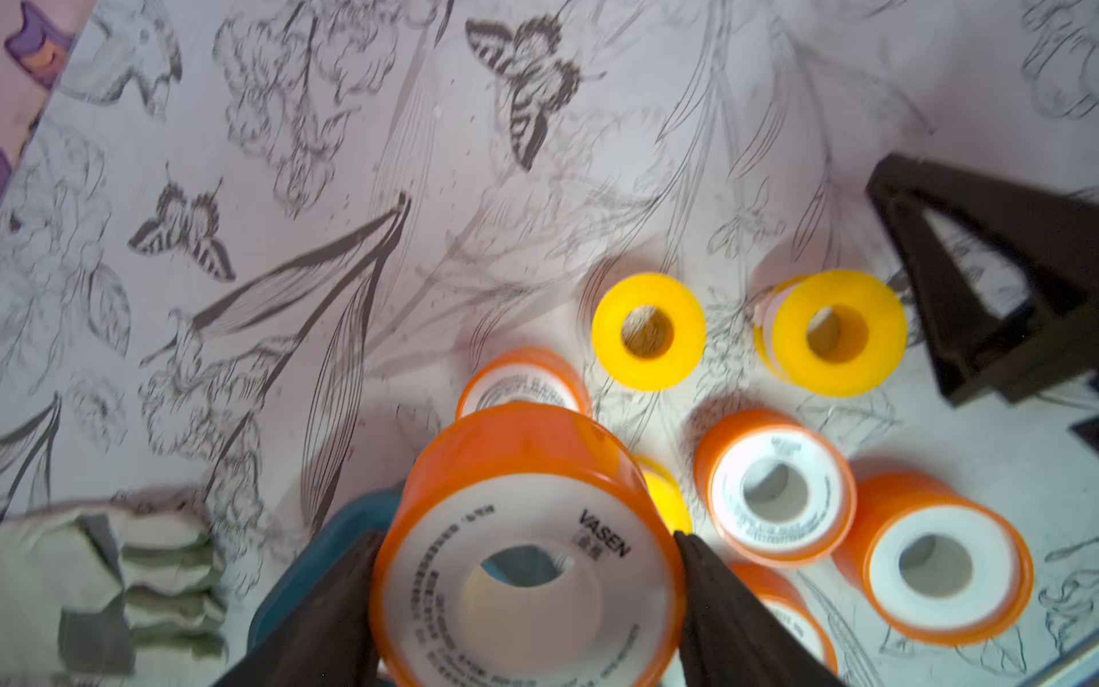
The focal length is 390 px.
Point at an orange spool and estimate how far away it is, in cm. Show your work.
Pixel: (517, 505)
Edges: (382, 545), (675, 545)
Apparent size = 675 - 382 = 293 px
Actual size ≈ 6.3 cm
Distance from the camera = focal length · actual size / apparent size = 390 · 6.3 / 293 = 8.4 cm
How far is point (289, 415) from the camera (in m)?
0.274
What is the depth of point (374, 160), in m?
0.247
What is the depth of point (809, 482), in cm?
19.7
